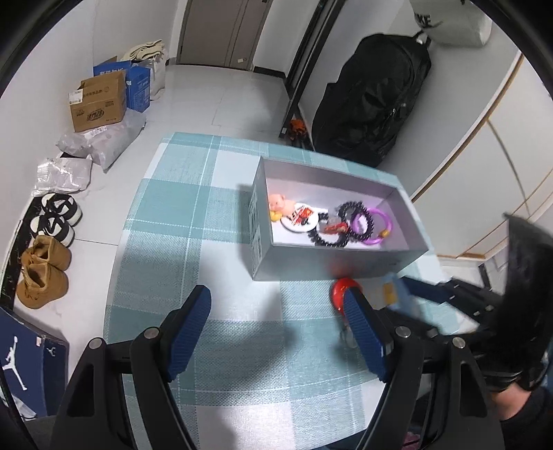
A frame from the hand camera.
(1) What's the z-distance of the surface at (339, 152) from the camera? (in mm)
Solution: ~519 mm
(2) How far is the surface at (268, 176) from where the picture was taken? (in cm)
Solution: ~20.9 cm
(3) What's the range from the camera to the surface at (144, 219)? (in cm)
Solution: ~18.1 cm
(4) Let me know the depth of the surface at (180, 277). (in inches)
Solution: ~6.5 in
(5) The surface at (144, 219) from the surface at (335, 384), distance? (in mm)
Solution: ~235 mm
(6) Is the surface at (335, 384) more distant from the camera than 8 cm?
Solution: Yes
